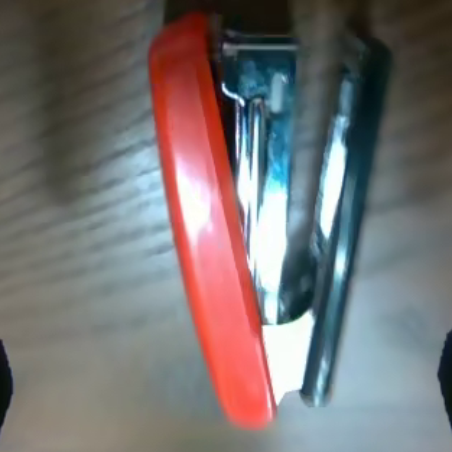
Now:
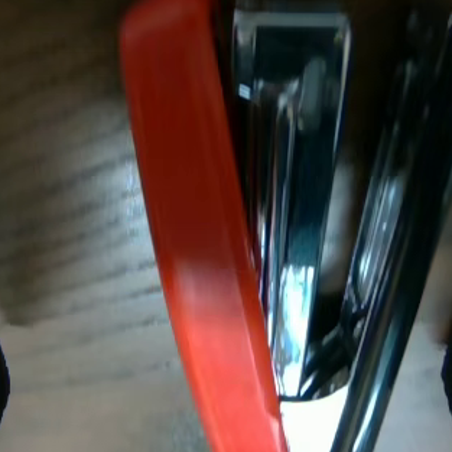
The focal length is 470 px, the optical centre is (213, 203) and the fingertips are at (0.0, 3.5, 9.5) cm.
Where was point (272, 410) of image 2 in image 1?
[256, 335]
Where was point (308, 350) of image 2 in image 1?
[283, 282]
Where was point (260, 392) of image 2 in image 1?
[247, 322]
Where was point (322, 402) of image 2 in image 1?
[294, 323]
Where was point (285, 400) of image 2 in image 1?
[265, 325]
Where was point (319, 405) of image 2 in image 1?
[292, 325]
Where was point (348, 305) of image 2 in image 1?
[313, 253]
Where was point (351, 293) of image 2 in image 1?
[315, 244]
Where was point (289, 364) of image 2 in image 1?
[268, 295]
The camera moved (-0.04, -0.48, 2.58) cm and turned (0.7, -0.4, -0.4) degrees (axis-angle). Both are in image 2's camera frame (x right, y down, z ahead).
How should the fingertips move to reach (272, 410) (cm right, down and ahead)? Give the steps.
Same point in image 1: (256, 335)
Lens distortion: small
Corrected for the turn = (256, 335) rotated by (-0.7, 0.4, 0.4) degrees = (259, 342)
Disparity in y = 342 - 410 = -68 px
Pixels from centre = 342 - 203 = 139 px
Depth = (focal length * move down - pixels from centre * move ahead) / disparity = (470 * (-0.48) - 139 * 2.58) / (-68) = (-225.6 - 358.62) / (-68) = -584.22 / (-68) = 8.6 cm
Right of the camera = (x - centre x) * depth / focal length = (272 - 213) * 8.6 / 470 = 1.1 cm
Down from the camera = (y - centre y) * depth / focal length = (410 - 203) * 8.6 / 470 = 3.8 cm
From the fingertips = (right, down, depth) - fingertips = (1.1, 3.8, 8.6) - (0.0, 3.5, 9.5) = (1.1, 0.3, -0.9) cm
Between the fingers? yes
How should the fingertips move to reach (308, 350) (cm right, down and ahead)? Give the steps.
Same point in image 1: (283, 282)
Lens distortion: small
Corrected for the turn = (283, 282) rotated by (-0.7, 0.4, 0.4) degrees = (286, 289)
Disparity in y = 289 - 350 = -61 px
Pixels from centre = 289 - 203 = 86 px
Depth = (focal length * move down - pixels from centre * move ahead) / disparity = (470 * (-0.48) - 86 * 2.58) / (-61) = (-225.6 - 221.88) / (-61) = -447.48 / (-61) = 7.3 cm
Right of the camera = (x - centre x) * depth / focal length = (308 - 213) * 7.3 / 470 = 1.5 cm
Down from the camera = (y - centre y) * depth / focal length = (350 - 203) * 7.3 / 470 = 2.3 cm
From the fingertips = (right, down, depth) - fingertips = (1.5, 2.3, 7.3) - (0.0, 3.5, 9.5) = (1.5, -1.2, -2.2) cm
Between the fingers? no
